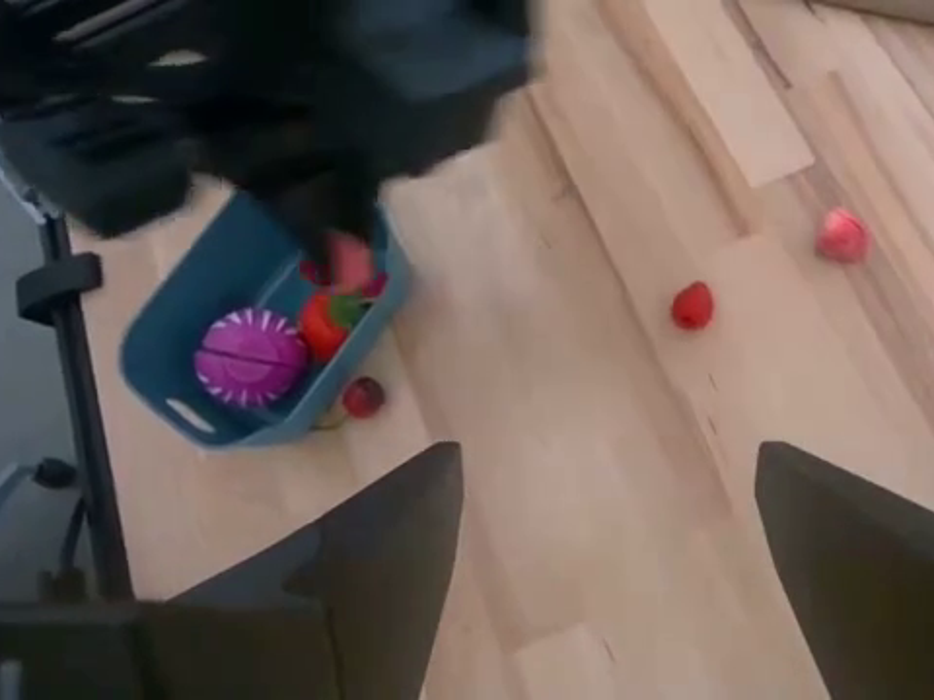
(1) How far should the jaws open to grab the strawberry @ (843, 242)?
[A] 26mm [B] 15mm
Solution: [A] 26mm
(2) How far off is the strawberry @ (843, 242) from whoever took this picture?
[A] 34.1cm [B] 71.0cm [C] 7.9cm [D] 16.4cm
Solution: [A] 34.1cm
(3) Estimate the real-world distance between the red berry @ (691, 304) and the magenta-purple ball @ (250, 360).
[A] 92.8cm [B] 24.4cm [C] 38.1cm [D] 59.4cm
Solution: [B] 24.4cm
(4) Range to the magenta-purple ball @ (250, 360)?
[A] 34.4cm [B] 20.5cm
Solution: [A] 34.4cm
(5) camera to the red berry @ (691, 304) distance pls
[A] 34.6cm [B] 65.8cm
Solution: [A] 34.6cm
